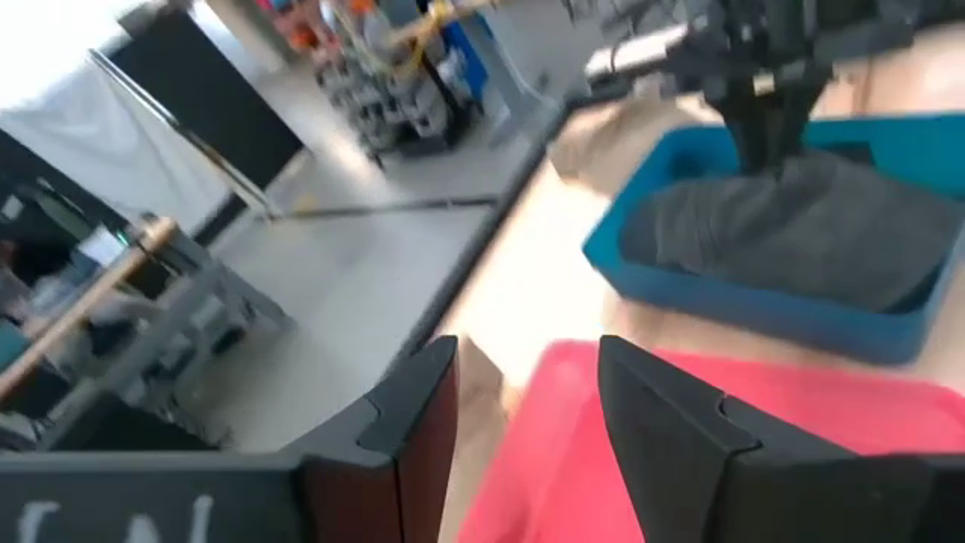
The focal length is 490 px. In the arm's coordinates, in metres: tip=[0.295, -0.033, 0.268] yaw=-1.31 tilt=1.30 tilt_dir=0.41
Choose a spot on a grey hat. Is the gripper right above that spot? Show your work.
Grey hat: pixel (801, 233)
Spot straight below the gripper: below the image
Gap right in the image ≈ 0.134 m
Gap up in the image ≈ 0.205 m
Image right, in the arm's axes = (cos(yaw), sin(yaw)) = (cos(-1.31), sin(-1.31)) = (0.258, -0.966)
Image up, in the arm's axes = (-sin(yaw), cos(yaw)) = (0.966, 0.258)
Move = gap right · image right + gap up · image up = 0.134 · (0.258, -0.966) + 0.205 · (0.966, 0.258) = (0.233, -0.077) m
Goal = tip + move = (0.295, -0.033) + (0.233, -0.077) = (0.528, -0.110) m
Length of the move = √(0.233² + (-0.077)²) = 0.245 m
Lined up (within 0.02 m)? 0.245 ≥ 0.02, so no
